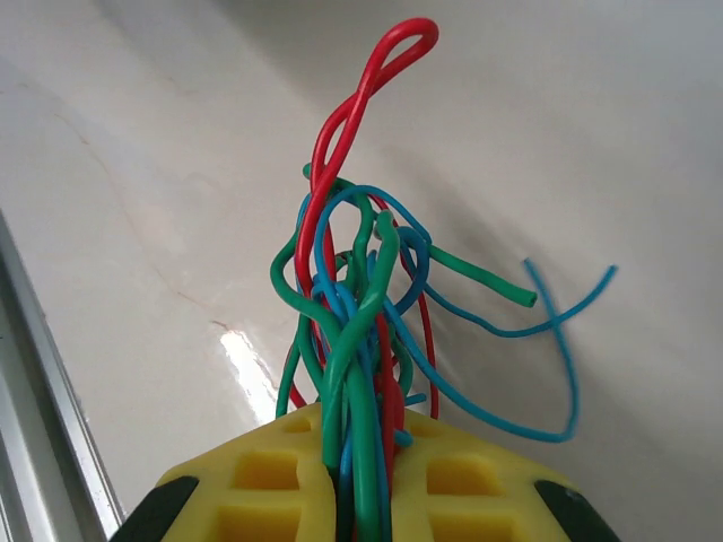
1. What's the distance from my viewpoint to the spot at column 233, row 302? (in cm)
15.9 centimetres.
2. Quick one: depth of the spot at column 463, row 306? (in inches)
5.3 inches.
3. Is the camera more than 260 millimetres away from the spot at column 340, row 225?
No.
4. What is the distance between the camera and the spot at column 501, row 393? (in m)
0.126 metres.
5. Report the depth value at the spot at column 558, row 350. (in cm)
12.4 centimetres.
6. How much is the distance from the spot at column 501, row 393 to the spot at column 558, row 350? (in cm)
2.0 centimetres.
